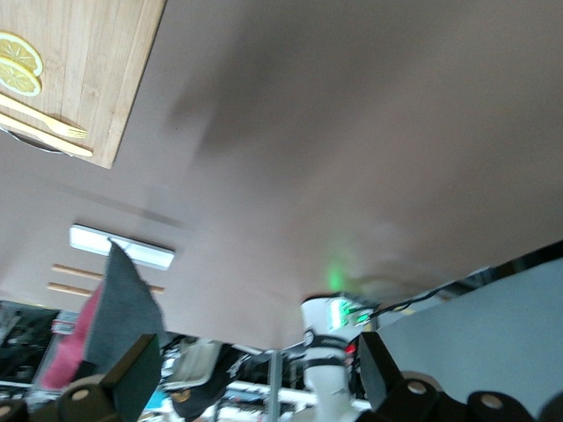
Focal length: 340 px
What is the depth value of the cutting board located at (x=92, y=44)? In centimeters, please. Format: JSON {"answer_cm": 41.3}
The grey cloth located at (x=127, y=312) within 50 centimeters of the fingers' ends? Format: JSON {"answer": true}
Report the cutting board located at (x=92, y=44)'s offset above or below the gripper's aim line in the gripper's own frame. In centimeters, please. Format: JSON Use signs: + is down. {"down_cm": -23.5}
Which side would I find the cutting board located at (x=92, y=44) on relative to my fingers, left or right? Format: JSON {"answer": "left"}
